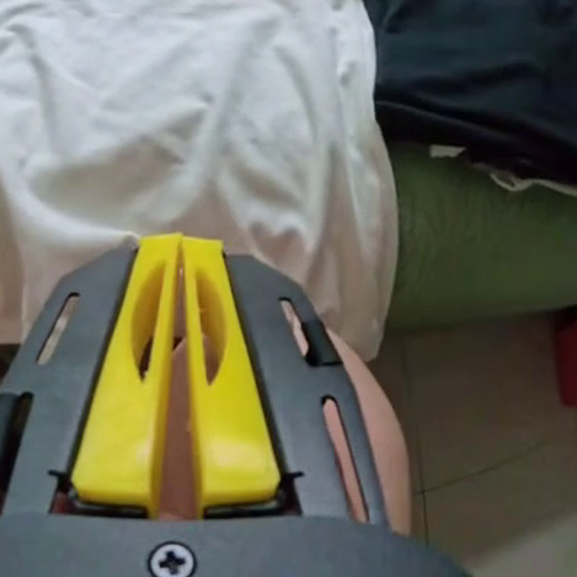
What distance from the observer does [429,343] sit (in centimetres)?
82.5

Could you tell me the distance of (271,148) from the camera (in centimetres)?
26.2

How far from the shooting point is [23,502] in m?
0.051

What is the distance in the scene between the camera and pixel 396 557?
0.174 feet

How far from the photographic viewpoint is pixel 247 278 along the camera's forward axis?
0.331ft

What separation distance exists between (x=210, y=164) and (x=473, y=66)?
0.709 feet

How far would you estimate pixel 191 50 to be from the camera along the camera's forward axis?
0.273 m

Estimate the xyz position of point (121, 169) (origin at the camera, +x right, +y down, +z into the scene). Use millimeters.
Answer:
(-102, -74, 229)

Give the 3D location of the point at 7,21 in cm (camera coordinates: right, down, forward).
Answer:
(-23.5, -23.8, 24.9)

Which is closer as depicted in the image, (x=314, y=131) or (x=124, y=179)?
(x=124, y=179)

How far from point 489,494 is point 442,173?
77.3cm

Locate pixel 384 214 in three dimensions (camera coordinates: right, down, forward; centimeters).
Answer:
(6.7, -5.0, 27.8)

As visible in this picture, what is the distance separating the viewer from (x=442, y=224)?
298 mm

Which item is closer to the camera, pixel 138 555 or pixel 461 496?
pixel 138 555

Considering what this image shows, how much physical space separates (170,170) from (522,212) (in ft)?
0.921

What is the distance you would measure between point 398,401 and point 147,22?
0.735m

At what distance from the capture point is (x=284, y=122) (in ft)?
0.881

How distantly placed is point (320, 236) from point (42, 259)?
0.580 ft

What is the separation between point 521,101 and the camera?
0.862ft

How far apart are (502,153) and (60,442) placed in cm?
30.7

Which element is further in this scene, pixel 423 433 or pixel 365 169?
pixel 423 433

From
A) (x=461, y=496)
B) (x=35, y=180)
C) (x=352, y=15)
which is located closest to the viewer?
(x=35, y=180)

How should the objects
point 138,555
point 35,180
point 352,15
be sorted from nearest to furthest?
point 138,555
point 35,180
point 352,15
